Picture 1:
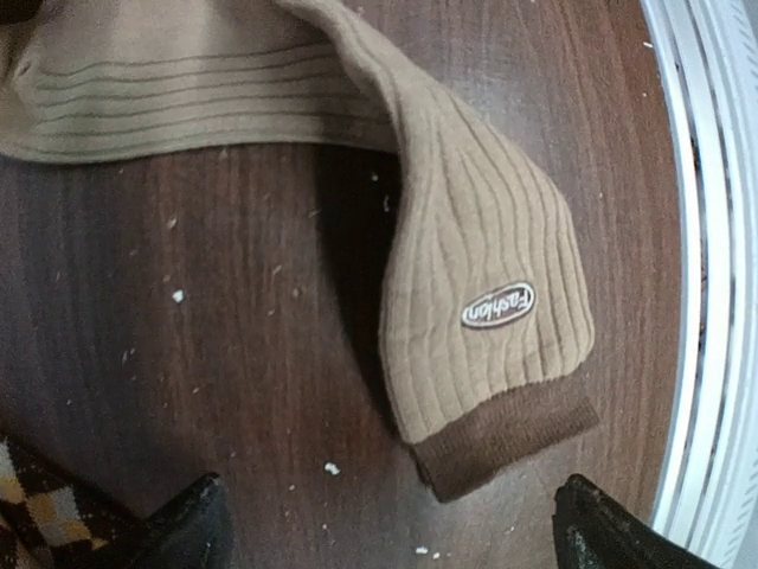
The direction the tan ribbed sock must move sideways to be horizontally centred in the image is right.
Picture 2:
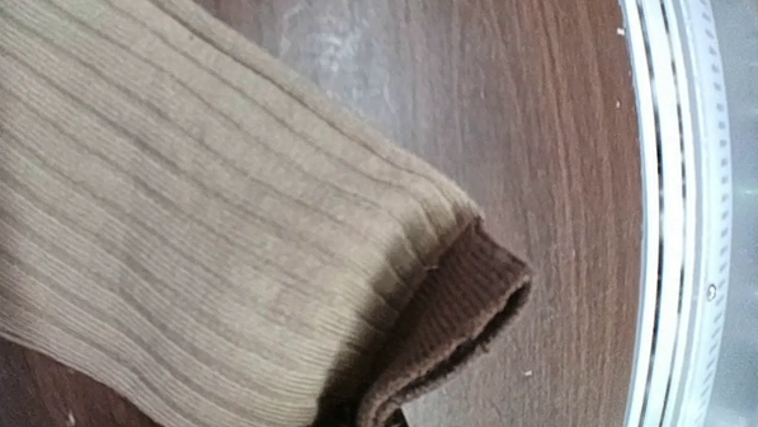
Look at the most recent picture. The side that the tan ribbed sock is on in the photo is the left.
